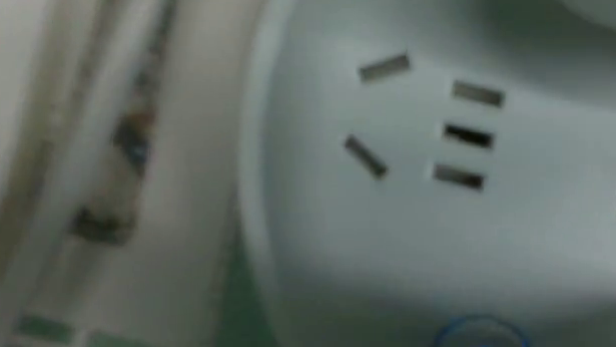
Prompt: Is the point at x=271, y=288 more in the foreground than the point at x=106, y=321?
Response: Yes.

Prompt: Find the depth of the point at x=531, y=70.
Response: 0.128 m.

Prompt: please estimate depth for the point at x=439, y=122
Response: 0.133 m.

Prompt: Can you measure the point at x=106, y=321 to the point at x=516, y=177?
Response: 0.087 m.

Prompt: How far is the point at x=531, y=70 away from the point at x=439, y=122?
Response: 0.016 m.

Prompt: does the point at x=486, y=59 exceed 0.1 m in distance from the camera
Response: Yes.

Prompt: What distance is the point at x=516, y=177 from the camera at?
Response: 0.132 m.

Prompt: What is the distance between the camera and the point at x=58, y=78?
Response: 0.144 m.

